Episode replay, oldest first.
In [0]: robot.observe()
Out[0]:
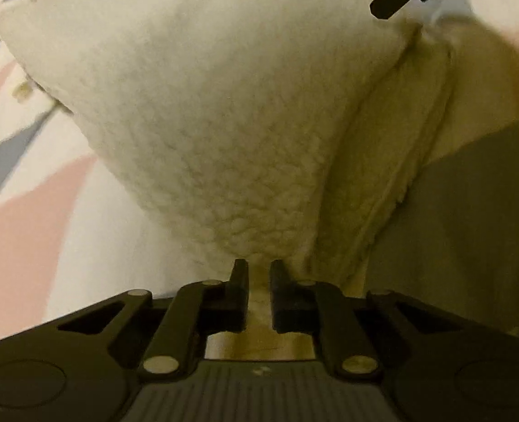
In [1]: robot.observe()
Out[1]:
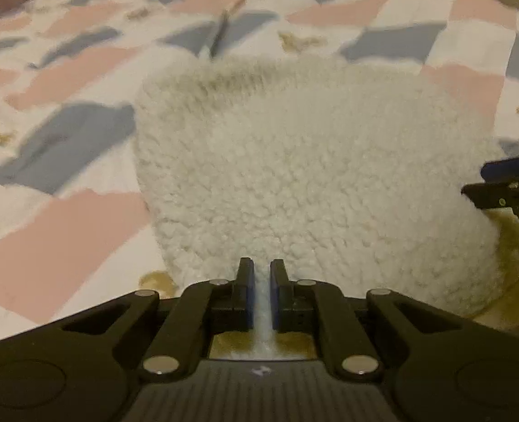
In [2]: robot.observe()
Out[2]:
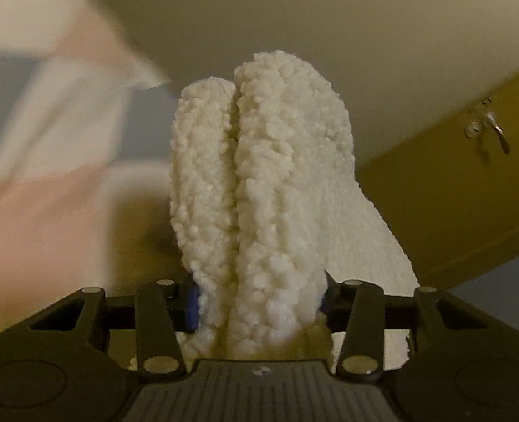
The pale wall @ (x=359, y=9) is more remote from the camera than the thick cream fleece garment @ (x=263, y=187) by 87.0 centimeters.
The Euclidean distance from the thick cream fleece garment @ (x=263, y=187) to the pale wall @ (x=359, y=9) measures 115.5 centimeters.
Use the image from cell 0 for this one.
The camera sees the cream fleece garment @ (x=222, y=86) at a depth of 21.9 centimeters.
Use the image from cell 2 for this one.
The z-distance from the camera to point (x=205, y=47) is 120.6 centimeters.
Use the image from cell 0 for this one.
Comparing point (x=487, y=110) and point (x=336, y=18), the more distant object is point (x=336, y=18).
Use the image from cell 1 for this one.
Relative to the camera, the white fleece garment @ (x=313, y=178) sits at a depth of 18.9 centimeters.
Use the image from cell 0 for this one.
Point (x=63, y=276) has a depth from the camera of 19.0 centimeters.
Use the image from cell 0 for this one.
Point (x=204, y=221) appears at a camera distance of 18.4 centimeters.
